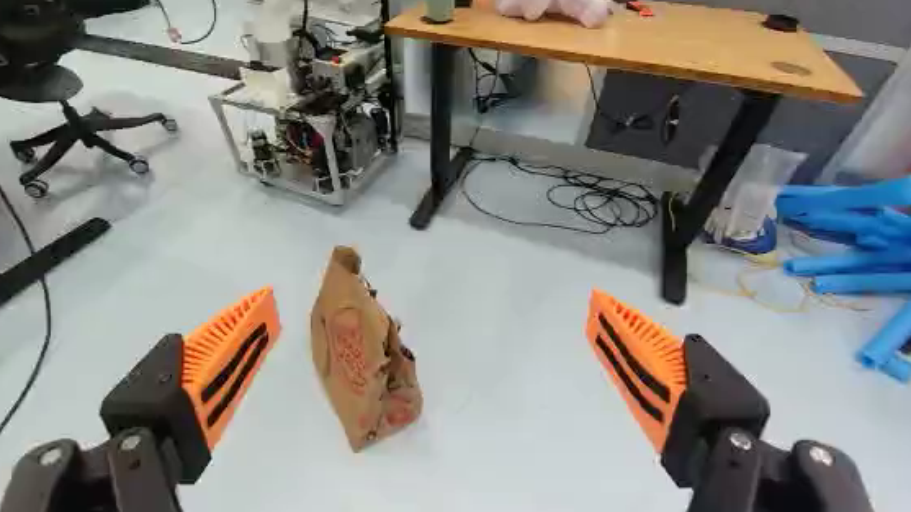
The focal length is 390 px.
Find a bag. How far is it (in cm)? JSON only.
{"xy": [363, 360], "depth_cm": 87.2}
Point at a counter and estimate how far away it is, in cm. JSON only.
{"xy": [697, 59], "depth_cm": 86.4}
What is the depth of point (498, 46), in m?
0.930
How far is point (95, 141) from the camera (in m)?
1.720
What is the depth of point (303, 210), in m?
1.532
